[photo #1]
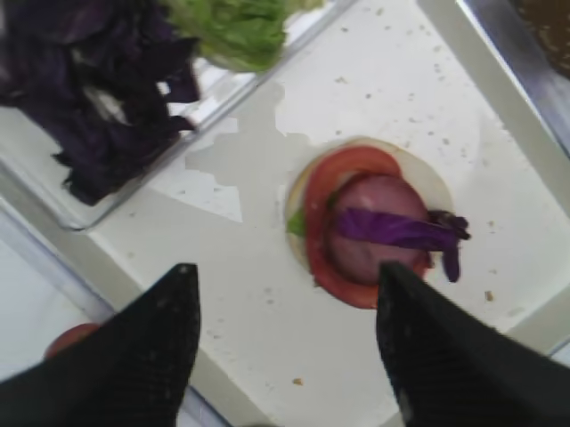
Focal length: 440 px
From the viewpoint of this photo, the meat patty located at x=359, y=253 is 23.2cm away.
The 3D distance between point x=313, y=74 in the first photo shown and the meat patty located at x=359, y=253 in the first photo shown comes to 10.4cm.
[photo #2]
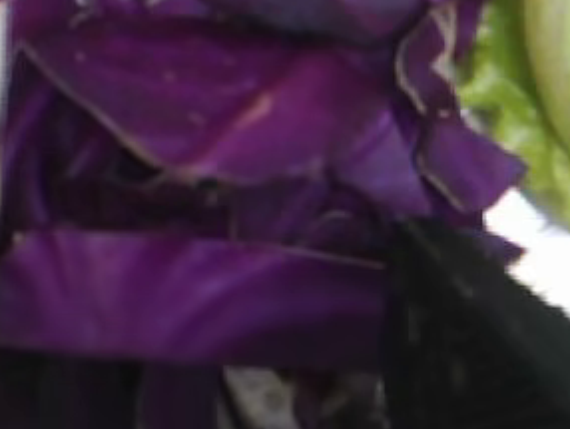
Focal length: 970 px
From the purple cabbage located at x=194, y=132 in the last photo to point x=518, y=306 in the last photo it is 4.3cm.
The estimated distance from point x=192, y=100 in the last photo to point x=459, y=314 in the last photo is 4.2cm.
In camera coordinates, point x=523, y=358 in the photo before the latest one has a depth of 7.1cm.
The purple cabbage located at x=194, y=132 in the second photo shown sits 12.1cm from the camera.
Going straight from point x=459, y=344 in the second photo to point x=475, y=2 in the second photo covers 5.3cm.
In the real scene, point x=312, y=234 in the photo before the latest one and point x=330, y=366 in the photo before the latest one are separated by 10.5cm, point to point.
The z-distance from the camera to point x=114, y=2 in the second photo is 13.0cm.
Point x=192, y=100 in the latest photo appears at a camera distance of 12.1cm.
